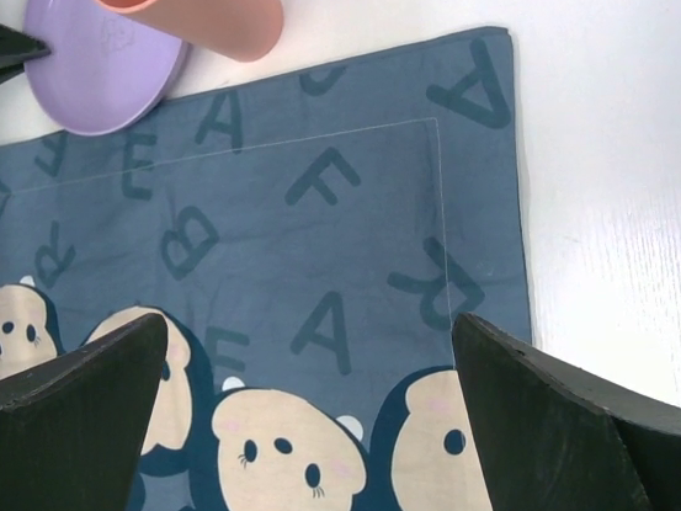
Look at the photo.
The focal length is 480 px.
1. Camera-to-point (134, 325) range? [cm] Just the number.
12.6
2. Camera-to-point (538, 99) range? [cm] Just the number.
31.0
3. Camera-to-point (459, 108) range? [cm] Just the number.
32.5
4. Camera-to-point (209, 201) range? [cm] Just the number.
39.9
